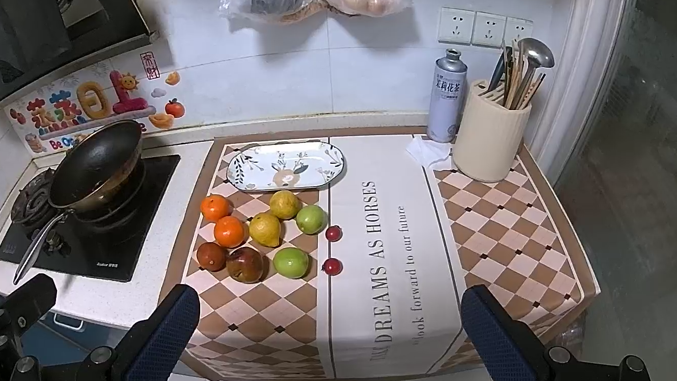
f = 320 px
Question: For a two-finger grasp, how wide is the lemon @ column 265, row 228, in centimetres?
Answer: around 6.1 cm

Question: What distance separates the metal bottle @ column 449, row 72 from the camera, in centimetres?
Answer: around 65.4 cm

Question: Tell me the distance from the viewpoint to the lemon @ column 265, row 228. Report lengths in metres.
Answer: around 0.583 m

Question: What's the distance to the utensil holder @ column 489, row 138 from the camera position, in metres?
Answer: around 0.611 m

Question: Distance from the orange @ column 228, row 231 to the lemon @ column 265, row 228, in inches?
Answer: around 3.0 in

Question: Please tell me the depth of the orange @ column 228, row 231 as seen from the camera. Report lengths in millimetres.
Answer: around 588 mm

